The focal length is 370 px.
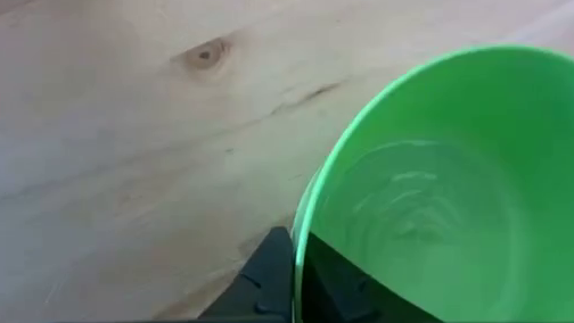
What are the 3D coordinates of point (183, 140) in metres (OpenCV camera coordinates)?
(-0.034, -0.007, 0.121)

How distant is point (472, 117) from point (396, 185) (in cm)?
3.4

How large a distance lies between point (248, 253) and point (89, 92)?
74 millimetres

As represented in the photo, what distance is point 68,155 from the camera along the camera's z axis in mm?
112

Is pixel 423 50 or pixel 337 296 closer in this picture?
pixel 337 296

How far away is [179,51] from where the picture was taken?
12.3 cm

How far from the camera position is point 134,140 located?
117 mm

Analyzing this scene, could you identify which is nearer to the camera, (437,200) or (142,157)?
(142,157)

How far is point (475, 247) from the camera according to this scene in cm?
14.2

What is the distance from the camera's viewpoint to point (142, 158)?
11.8cm

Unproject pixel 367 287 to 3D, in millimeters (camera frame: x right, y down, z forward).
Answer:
(16, 25, 72)

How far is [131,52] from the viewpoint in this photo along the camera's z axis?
11.9 centimetres

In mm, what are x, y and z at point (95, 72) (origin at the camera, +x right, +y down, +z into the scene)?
(-61, -29, 115)

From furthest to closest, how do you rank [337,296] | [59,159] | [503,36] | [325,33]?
[503,36], [325,33], [59,159], [337,296]

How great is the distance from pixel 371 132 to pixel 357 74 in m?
0.02

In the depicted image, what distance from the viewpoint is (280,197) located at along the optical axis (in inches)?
5.06

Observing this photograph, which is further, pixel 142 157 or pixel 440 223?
pixel 440 223

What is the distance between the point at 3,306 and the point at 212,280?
0.06m

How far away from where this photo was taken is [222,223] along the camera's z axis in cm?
12.3

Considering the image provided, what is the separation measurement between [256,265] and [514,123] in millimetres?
100

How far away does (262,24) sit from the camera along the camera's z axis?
5.14 inches

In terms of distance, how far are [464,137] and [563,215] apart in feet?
0.14

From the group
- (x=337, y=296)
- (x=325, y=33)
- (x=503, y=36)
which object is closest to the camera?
(x=337, y=296)
